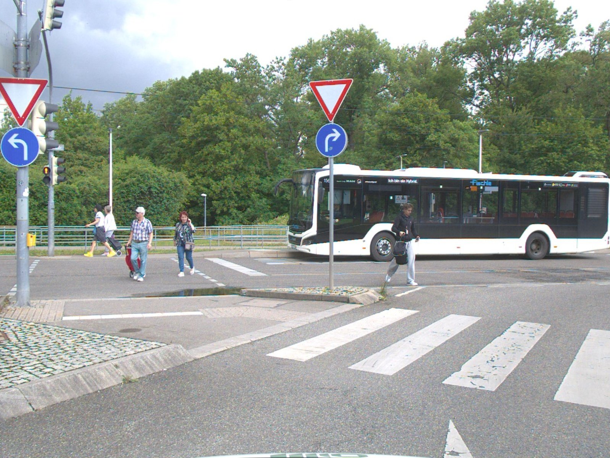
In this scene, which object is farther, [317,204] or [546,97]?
[546,97]

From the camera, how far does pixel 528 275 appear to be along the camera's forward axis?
52.7 ft

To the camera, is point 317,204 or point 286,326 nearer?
point 286,326

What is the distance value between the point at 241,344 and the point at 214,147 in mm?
55422

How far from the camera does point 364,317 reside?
927cm

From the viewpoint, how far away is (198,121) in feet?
217

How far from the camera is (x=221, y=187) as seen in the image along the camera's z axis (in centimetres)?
5973

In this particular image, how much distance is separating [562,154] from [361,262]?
4159 cm

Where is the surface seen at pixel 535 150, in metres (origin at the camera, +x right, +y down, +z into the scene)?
(20.77, -6.70, 56.18)

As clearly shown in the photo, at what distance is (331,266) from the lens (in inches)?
718

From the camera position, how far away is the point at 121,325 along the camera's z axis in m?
8.36

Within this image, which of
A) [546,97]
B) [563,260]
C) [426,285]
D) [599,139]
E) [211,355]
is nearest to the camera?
[211,355]

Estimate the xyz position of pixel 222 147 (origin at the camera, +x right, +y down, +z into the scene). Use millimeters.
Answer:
(-8318, -7785, 61618)

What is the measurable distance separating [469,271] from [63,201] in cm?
2758

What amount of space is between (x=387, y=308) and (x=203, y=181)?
53.3 meters

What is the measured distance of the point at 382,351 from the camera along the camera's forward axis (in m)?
7.06

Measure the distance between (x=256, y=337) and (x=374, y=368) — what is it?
1821 millimetres

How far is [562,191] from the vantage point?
2266cm

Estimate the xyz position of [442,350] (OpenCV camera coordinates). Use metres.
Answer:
(1.61, 1.35, 7.27)

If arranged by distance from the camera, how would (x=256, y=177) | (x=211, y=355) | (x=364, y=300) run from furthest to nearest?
(x=256, y=177), (x=364, y=300), (x=211, y=355)

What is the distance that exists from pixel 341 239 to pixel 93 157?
4391 cm

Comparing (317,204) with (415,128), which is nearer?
(317,204)

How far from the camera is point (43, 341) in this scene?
668 cm
